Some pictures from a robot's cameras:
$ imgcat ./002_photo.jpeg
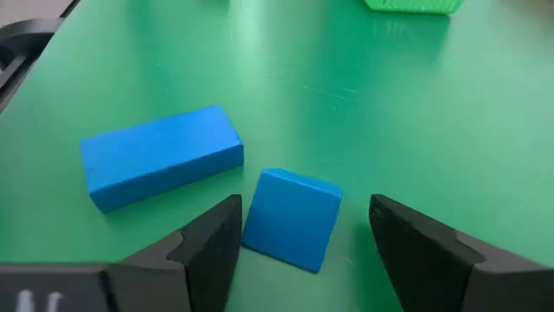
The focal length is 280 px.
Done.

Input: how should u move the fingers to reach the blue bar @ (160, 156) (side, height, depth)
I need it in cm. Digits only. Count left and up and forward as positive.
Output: [5, 2, 0]
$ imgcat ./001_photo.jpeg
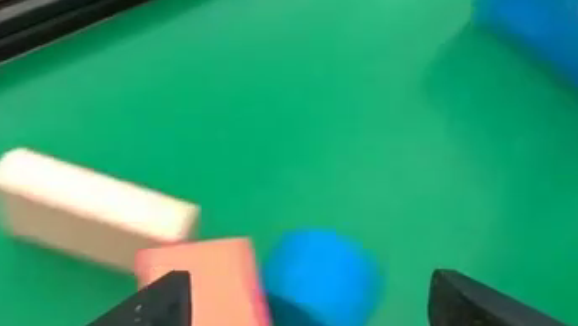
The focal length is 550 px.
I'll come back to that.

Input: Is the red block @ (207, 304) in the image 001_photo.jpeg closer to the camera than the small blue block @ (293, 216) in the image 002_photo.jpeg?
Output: no
